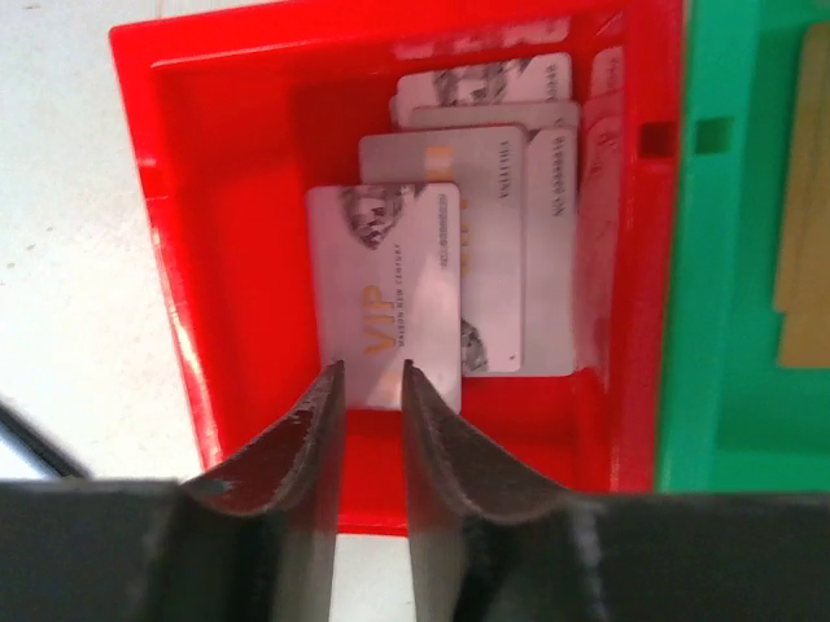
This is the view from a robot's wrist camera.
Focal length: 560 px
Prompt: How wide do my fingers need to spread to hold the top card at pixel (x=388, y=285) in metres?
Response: Maybe 0.053 meters.

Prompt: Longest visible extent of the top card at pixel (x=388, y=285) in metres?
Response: 0.087 meters or so.

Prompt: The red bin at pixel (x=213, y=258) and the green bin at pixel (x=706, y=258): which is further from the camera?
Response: The red bin, it's more distant.

